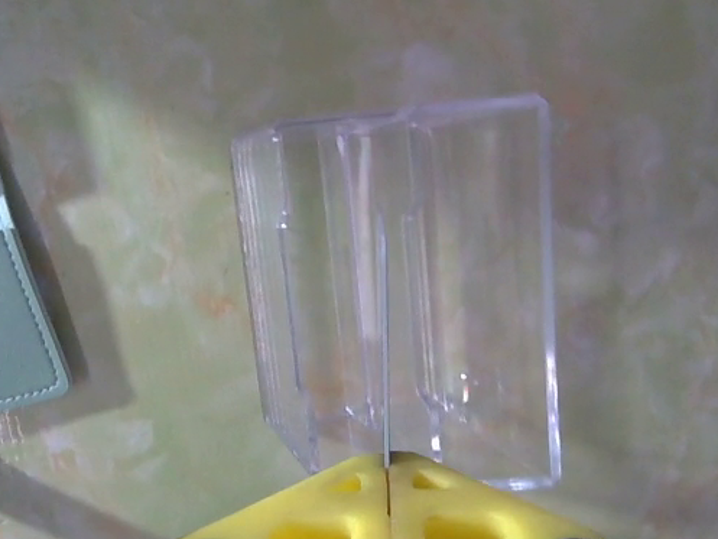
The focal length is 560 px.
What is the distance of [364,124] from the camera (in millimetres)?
191

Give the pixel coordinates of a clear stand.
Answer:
[474, 289]

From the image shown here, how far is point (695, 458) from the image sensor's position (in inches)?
8.92

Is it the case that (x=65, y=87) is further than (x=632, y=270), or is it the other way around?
(x=632, y=270)

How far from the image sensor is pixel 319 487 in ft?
0.256

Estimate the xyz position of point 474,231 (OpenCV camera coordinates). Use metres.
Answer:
(0.041, -0.013, 0.200)

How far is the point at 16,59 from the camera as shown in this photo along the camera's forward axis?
17.8 cm

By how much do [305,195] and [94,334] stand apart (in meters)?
0.087

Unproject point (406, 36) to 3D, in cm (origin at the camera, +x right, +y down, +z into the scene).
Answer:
(1.6, -7.8, 18.7)

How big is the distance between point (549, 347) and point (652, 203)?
0.066m

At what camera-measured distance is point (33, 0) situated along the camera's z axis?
17.6 cm

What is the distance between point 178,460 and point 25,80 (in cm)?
13.8

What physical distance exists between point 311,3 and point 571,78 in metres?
0.093

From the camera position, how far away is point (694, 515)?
23.1 centimetres

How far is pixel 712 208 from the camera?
207 mm

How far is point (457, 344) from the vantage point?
0.681ft

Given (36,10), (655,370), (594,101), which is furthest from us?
(655,370)

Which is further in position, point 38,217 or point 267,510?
point 38,217
